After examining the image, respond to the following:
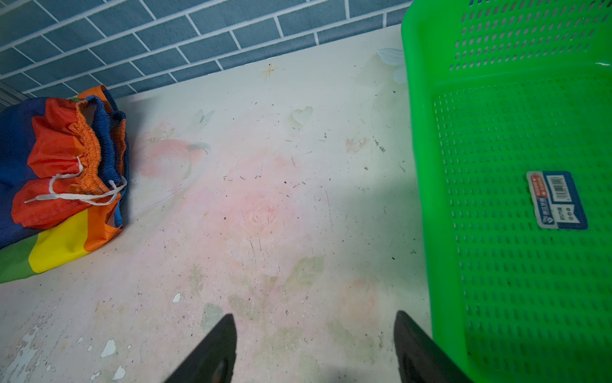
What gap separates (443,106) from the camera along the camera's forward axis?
0.271 meters

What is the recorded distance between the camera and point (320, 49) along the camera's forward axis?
38.2 cm

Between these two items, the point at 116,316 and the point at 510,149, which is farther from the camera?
the point at 116,316

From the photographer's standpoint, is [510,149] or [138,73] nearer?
[510,149]

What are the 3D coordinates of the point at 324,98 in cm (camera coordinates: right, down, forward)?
(2.2, -14.5, 33.4)

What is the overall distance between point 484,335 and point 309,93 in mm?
345

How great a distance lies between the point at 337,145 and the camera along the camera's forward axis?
0.964ft

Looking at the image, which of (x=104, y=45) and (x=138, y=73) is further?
(x=138, y=73)

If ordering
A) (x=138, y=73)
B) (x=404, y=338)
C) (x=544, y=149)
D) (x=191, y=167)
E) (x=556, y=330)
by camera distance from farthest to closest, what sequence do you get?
(x=138, y=73), (x=191, y=167), (x=544, y=149), (x=556, y=330), (x=404, y=338)

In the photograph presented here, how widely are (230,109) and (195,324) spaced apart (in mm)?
314

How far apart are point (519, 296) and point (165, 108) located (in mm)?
596

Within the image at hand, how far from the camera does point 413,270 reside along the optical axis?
0.212 m

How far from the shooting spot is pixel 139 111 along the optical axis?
1.518 ft

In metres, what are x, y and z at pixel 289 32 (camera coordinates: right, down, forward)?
(-0.040, -0.293, 0.404)

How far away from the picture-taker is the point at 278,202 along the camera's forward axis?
0.927ft

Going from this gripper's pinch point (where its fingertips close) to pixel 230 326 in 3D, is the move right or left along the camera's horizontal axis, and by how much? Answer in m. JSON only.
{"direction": "left", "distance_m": 0.031}

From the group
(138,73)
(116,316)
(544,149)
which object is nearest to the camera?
(544,149)

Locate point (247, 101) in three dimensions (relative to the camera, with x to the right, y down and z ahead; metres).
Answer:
(-0.112, -0.160, 0.380)

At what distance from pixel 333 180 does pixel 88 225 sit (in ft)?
1.246

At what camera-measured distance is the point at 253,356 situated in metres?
0.219

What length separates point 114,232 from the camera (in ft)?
1.054

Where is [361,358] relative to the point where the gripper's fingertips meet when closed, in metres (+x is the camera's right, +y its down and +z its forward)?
(0.047, 0.085, 0.101)

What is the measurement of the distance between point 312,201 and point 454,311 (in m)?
0.180

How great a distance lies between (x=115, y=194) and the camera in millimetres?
340

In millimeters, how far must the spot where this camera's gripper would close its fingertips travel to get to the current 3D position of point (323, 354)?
141

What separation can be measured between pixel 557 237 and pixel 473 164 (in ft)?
0.297

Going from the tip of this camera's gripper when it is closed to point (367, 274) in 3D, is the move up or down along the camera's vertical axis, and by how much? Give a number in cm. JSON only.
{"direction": "down", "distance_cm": 2.2}
